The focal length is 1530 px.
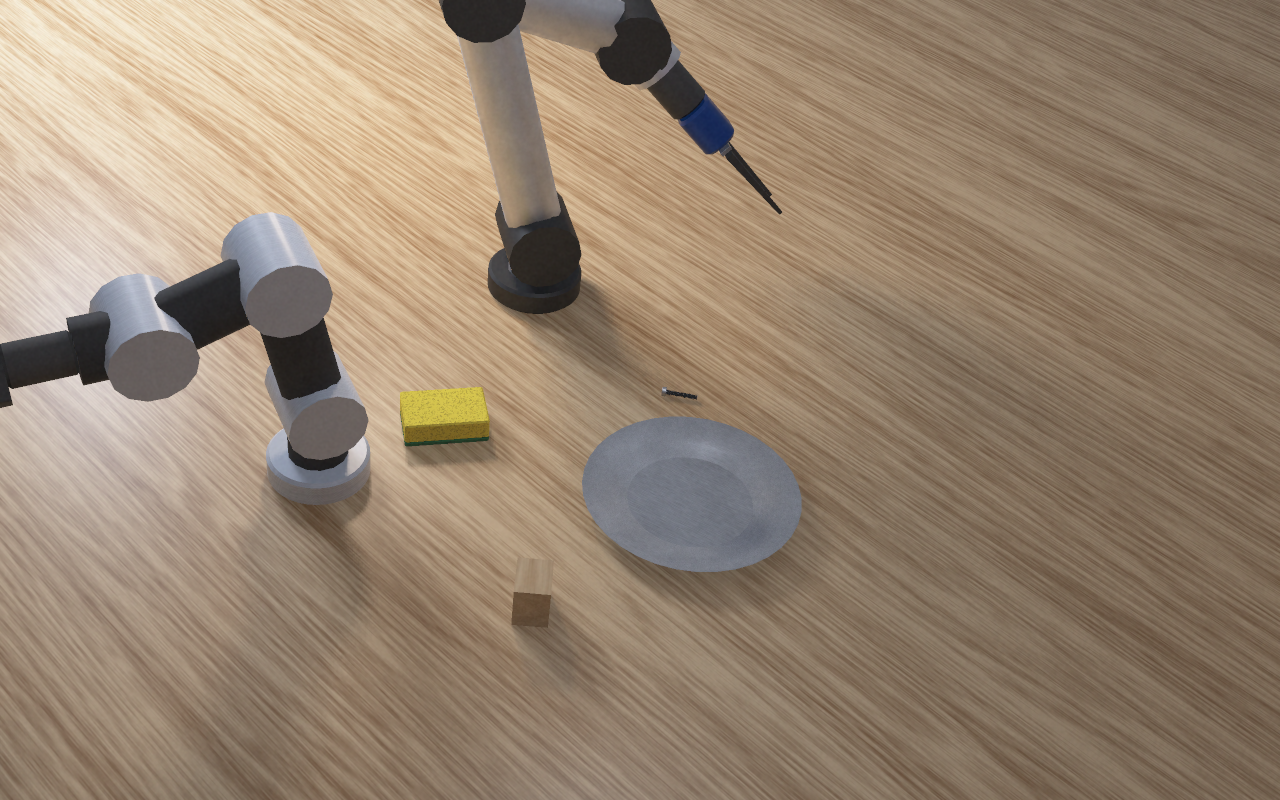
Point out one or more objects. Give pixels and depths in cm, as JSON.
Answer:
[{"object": "plate", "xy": [691, 494], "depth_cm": 188.1}]

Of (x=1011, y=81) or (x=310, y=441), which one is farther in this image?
(x=1011, y=81)

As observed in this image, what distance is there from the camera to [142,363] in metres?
1.569

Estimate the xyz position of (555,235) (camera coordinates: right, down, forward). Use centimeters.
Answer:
(-11.4, -22.1, 205.5)

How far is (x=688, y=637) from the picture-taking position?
67.40 inches

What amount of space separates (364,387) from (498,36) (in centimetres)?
48.0

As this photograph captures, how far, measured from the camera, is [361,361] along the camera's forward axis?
79.19 inches

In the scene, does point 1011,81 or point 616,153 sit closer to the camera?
point 616,153

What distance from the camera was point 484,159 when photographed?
241.2 cm

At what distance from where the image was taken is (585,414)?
1.978 meters

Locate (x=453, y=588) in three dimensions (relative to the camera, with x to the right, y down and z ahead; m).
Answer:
(-0.211, 0.214, 1.730)

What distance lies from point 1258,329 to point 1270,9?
1.181 meters

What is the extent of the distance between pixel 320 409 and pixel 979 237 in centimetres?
114.7

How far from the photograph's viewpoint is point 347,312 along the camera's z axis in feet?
6.843

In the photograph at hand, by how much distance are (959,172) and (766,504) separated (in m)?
0.911

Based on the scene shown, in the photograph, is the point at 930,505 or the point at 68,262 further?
the point at 68,262

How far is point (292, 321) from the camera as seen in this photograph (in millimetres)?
1622

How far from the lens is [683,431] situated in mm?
1949
